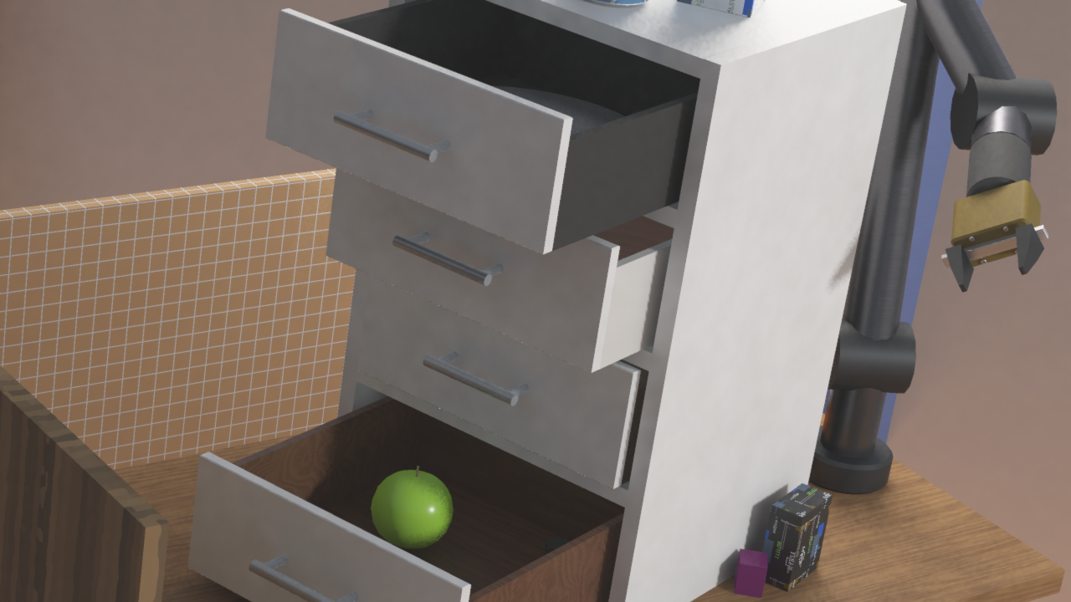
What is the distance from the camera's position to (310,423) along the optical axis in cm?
315.2

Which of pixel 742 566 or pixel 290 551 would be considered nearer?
pixel 290 551

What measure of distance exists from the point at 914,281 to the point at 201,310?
76.76 inches

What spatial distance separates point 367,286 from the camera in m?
2.54

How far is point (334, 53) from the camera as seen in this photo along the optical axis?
88.23 inches

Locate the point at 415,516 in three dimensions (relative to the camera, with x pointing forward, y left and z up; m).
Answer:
(2.489, 0.112, -0.201)

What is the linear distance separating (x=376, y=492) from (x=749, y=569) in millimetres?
368

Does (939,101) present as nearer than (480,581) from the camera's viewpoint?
No

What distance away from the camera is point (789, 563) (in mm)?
2588

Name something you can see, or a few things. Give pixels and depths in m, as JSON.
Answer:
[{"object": "block", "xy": [750, 573], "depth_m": 2.571}]

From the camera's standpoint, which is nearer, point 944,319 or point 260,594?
point 260,594

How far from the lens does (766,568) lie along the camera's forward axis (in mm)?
2568

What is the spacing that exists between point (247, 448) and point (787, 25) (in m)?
0.74

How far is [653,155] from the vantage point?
2253 mm

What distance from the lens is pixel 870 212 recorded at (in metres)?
2.74

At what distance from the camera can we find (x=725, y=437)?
2.49 m

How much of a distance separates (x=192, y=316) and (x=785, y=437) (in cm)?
74.3

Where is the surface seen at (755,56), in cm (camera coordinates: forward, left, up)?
(227.9, -18.8, 20.9)
